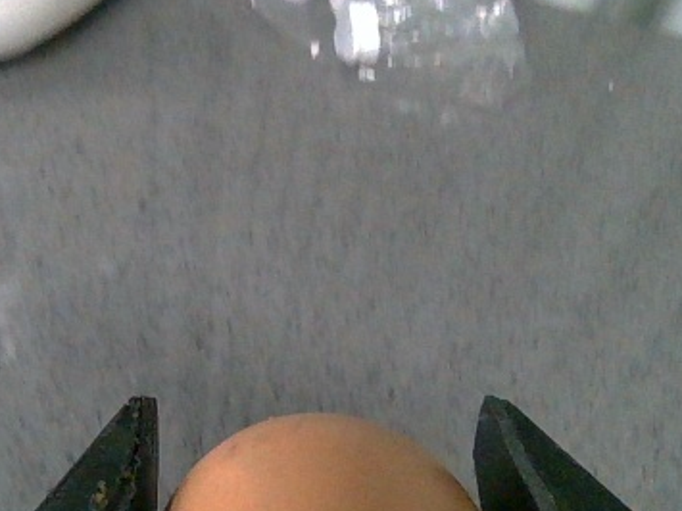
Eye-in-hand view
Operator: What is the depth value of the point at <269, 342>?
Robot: 296 mm.
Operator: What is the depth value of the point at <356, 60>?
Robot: 427 mm.
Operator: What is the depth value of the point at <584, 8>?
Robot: 542 mm.
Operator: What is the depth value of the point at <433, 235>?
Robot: 355 mm.
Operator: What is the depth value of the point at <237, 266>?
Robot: 321 mm.
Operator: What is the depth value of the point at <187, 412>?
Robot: 269 mm.
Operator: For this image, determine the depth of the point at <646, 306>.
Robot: 347 mm.
